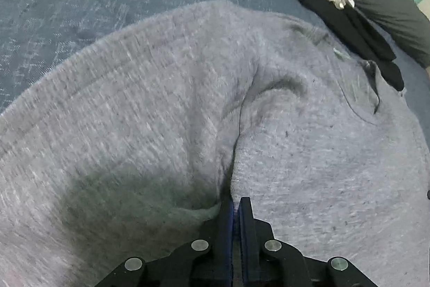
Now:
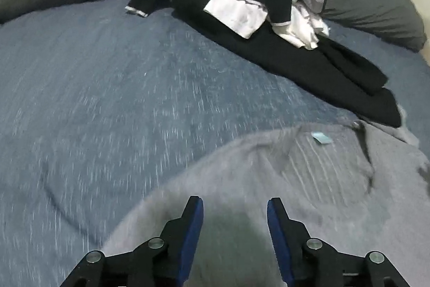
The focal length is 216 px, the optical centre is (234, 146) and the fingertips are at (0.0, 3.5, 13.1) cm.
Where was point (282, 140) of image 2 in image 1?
[314, 32]
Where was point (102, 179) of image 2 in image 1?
out of view
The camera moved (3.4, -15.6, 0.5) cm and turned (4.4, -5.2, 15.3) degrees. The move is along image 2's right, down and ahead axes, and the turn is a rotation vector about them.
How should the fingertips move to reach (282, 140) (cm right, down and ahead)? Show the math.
In image 1: (314, 32)
Lens distortion: too large to triangulate
Estimated depth ≈ 25.5 cm
Right of the camera ≈ 5.9 cm
Down from the camera ≈ -0.8 cm
From the fingertips = (right, down, depth) − fingertips = (5.9, -0.8, 25.5) − (0.0, 3.5, 13.1) = (5.9, -4.3, 12.4) cm
Between the fingers? no
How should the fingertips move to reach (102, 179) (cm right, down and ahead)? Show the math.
In image 1: out of view, so can't triangulate
Estimated depth ≈ 19.3 cm
Right of the camera ≈ -13.7 cm
Down from the camera ≈ 3.4 cm
From the fingertips = (right, down, depth) − fingertips = (-13.7, 3.4, 19.3) − (0.0, 3.5, 13.1) = (-13.7, -0.1, 6.2) cm
Between the fingers? no
